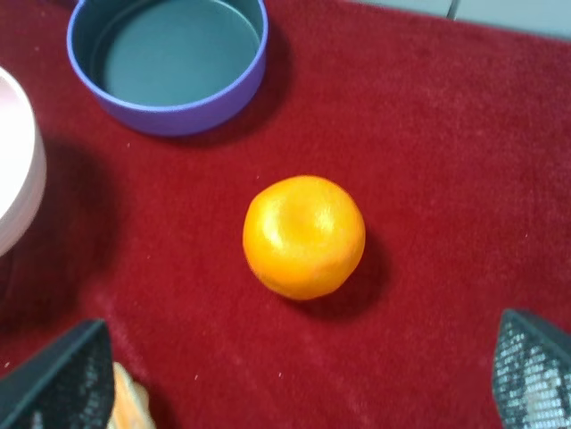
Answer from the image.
Let me check the distance from the spot at pixel (310, 168) to the mandarin located at (305, 236). (in centimetres) No need to be exact. Return JSON.
Answer:
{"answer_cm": 9}
Estimate the true distance between the spot at pixel (451, 285) and the spot at pixel (408, 153). (in centimetres) No need to be exact. Return JSON.
Answer:
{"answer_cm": 10}
Could you estimate how far the mandarin located at (305, 236) is from the camera in centimetres? No need to be exact. Return JSON.
Answer:
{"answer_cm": 31}
